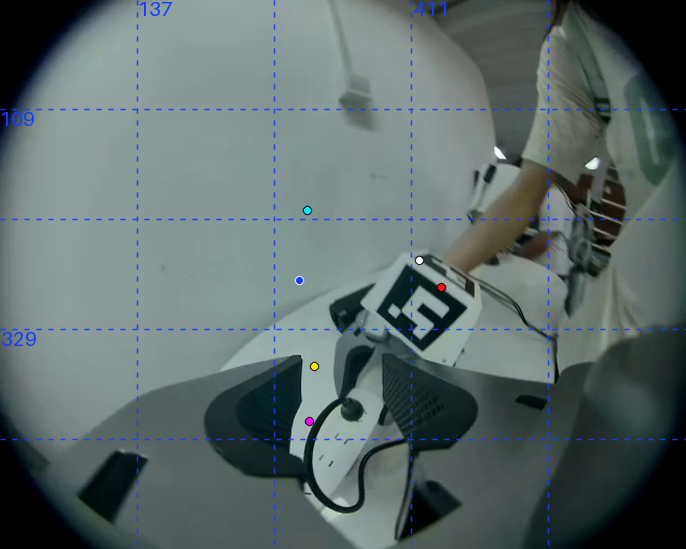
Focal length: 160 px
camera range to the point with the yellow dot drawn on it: 0.264 meters
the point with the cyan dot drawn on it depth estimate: 0.366 meters
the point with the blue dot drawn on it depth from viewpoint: 0.412 meters
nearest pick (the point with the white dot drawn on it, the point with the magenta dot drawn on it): The point with the white dot drawn on it
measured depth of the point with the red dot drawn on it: 0.095 meters
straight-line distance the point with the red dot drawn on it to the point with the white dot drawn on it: 0.024 meters
